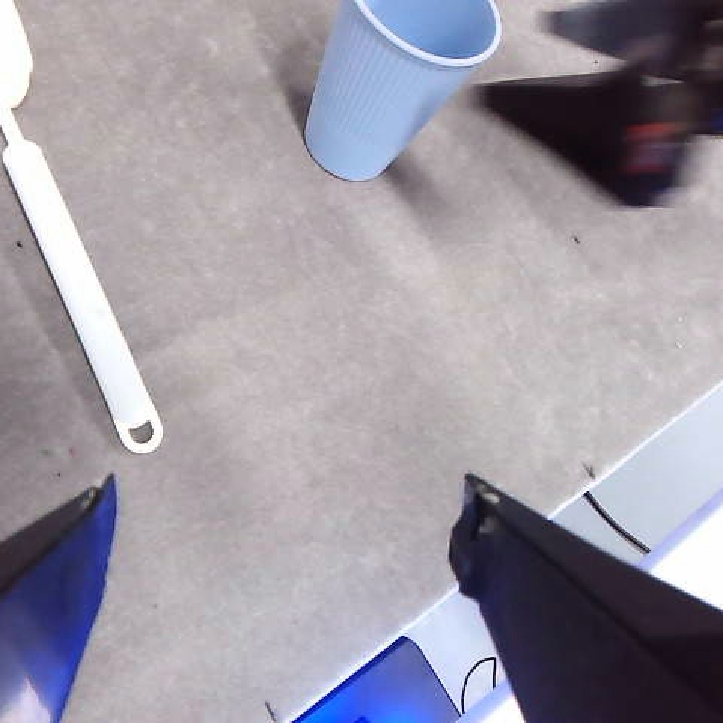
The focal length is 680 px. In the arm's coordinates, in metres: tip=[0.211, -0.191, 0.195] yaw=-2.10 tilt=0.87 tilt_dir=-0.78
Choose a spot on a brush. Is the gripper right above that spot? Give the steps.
Brush: pixel (74, 294)
Spot straight below the gripper: (167, 621)
Offset right in the picture ≈ -0.057 m
Offset up in the picture ≈ 0.141 m
Picture right, in the arm's axes = (cos(yaw), sin(yaw)) = (cos(-2.10), sin(-2.10)) = (-0.505, -0.863)
Picture up, in the arm's axes = (-sin(yaw), cos(yaw)) = (0.863, -0.505)
Move = offset right · picture right + offset up · picture up = -0.057 · (-0.505, -0.863) + 0.141 · (0.863, -0.505) = (0.150, -0.022) m
Goal = tip + move = (0.211, -0.191) + (0.150, -0.022) = (0.361, -0.213) m
Length of the move = √(0.150² + (-0.022)²) = 0.152 m
Lined up (within 0.02 m)? 0.152 ≥ 0.02, so no
